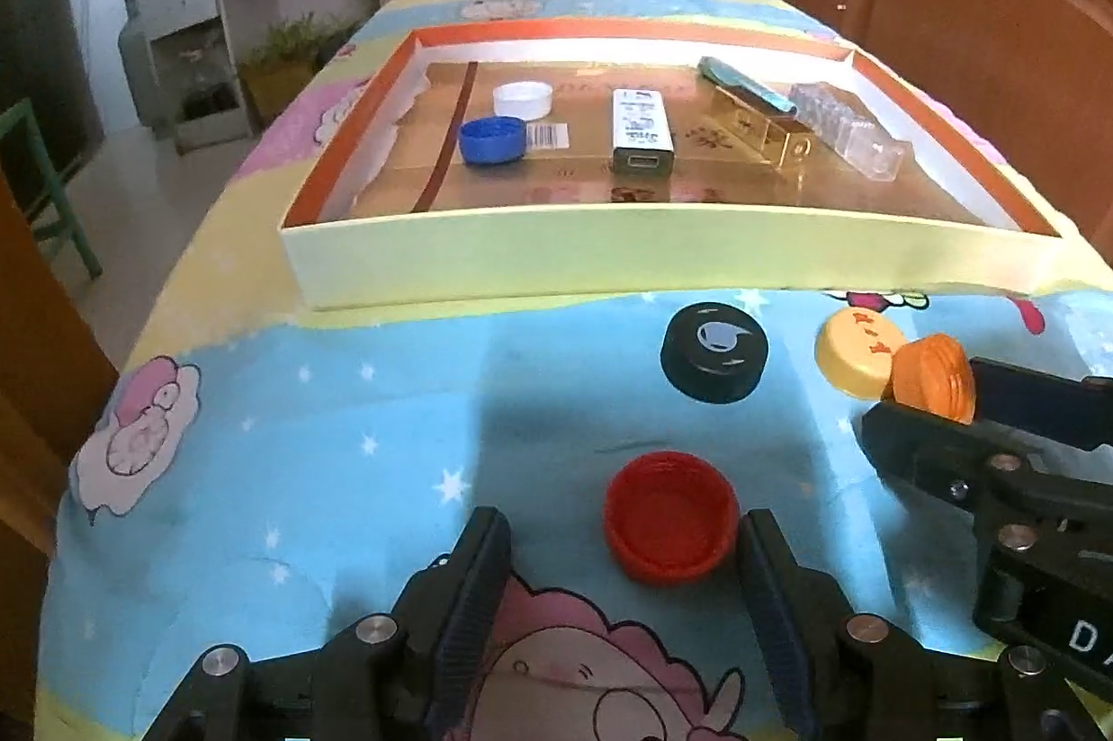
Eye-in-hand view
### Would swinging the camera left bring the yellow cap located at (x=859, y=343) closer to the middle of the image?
No

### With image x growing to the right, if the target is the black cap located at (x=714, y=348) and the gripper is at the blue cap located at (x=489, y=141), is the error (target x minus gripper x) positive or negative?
Positive

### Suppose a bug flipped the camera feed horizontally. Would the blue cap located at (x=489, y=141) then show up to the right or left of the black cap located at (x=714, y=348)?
Right

